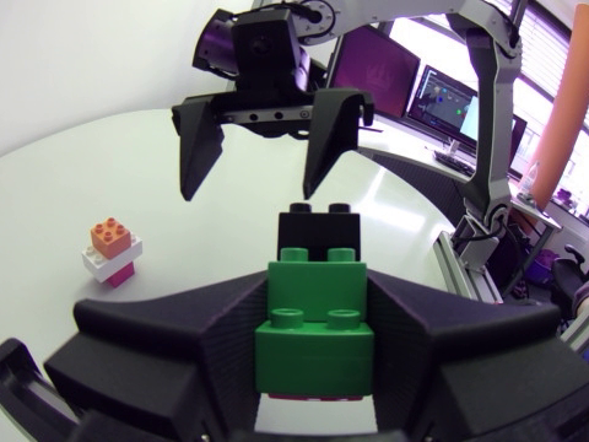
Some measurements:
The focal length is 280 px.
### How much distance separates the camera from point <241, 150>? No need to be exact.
0.65 m

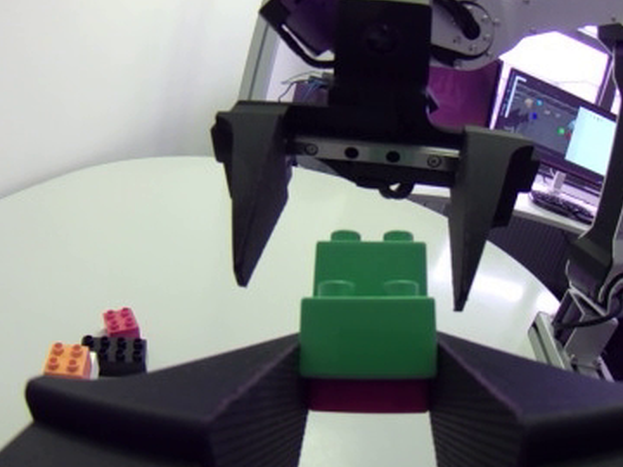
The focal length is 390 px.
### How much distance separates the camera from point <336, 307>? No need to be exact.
0.10 m

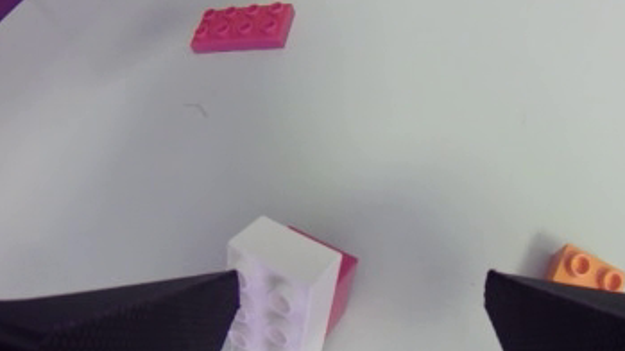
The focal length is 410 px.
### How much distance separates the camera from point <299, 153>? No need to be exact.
0.20 m

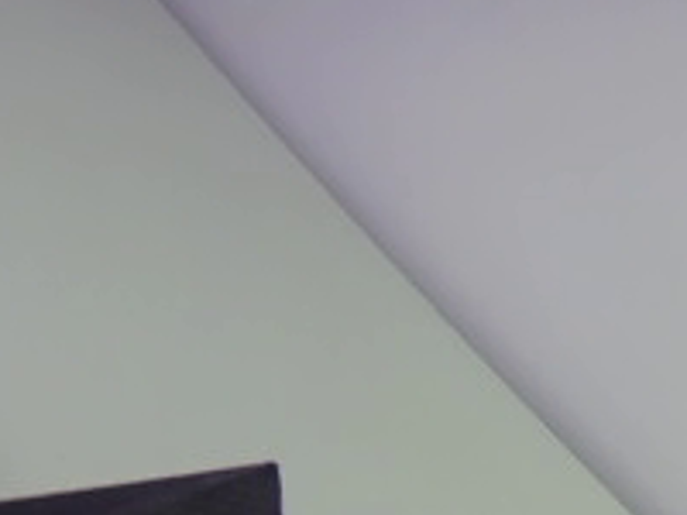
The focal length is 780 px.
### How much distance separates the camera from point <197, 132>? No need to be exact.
0.55 m

